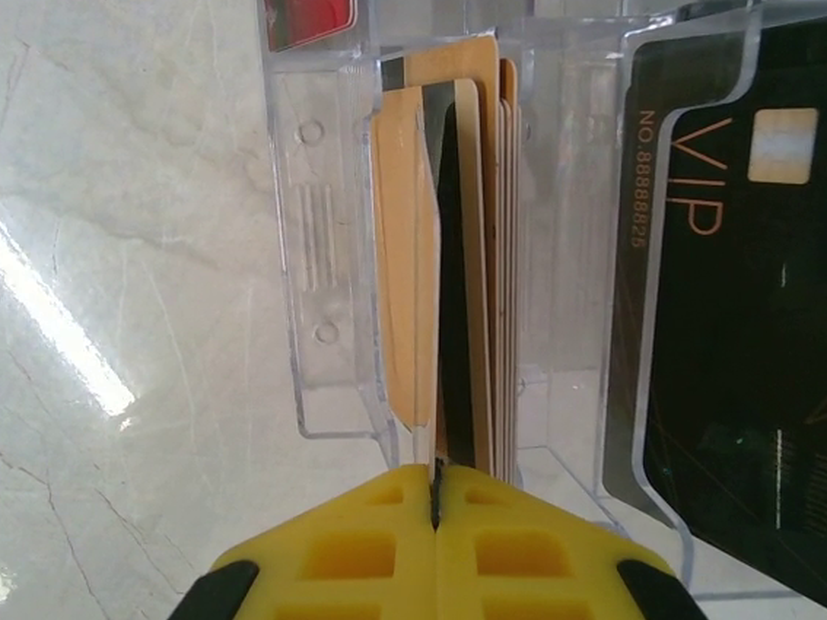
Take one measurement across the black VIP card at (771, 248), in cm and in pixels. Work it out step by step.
True size ≈ 8.9 cm
Opposite edges: (771, 29), (771, 575)
Apparent size = 575 - 29 = 546 px
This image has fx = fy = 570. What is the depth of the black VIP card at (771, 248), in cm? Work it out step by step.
Depth = focal length * true size / apparent size = 570 * 8.9 / 546 = 9.3 cm
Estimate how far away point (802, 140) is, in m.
0.08
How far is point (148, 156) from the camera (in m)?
0.16
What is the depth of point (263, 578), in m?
0.06
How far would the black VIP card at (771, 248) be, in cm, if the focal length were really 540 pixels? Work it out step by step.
Depth = focal length * true size / apparent size = 540 * 8.9 / 546 = 8.8 cm
